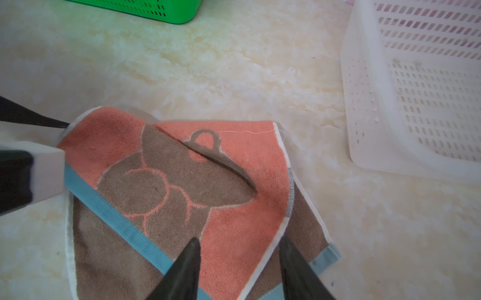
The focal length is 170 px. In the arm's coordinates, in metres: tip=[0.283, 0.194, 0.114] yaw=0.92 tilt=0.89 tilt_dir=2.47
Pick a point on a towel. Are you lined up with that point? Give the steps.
Towel: pixel (234, 207)
Spot straight below the gripper: (235, 239)
Offset right in the picture ≈ -0.001 m
Offset up in the picture ≈ 0.027 m
Picture right, in the arm's axes = (cos(yaw), sin(yaw)) = (cos(0.92), sin(0.92)) = (0.606, 0.796)
Picture up, in the arm's axes = (-sin(yaw), cos(yaw)) = (-0.796, 0.606)
Move = offset right * picture right + offset up * picture up = -0.001 * (0.606, 0.796) + 0.027 * (-0.796, 0.606) = (-0.022, 0.016) m
New position = tip + move = (0.283, 0.194) + (-0.022, 0.016) = (0.261, 0.210) m
Length of the move = sqrt((-0.022)^2 + 0.016^2) = 0.027 m
Lined up (within 0.02 m)? 0.027 >= 0.02, so no
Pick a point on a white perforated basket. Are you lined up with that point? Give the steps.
White perforated basket: pixel (416, 104)
Spot straight below the gripper: (235, 239)
Offset right in the picture ≈ 0.266 m
Offset up in the picture ≈ 0.165 m
Picture right, in the arm's axes = (cos(yaw), sin(yaw)) = (cos(0.92), sin(0.92)) = (0.606, 0.796)
Picture up, in the arm's axes = (-sin(yaw), cos(yaw)) = (-0.796, 0.606)
Move = offset right * picture right + offset up * picture up = 0.266 * (0.606, 0.796) + 0.165 * (-0.796, 0.606) = (0.030, 0.312) m
New position = tip + move = (0.283, 0.194) + (0.030, 0.312) = (0.313, 0.506) m
Length of the move = sqrt(0.030^2 + 0.312^2) = 0.313 m
Lined up (within 0.02 m)? 0.313 >= 0.02, so no
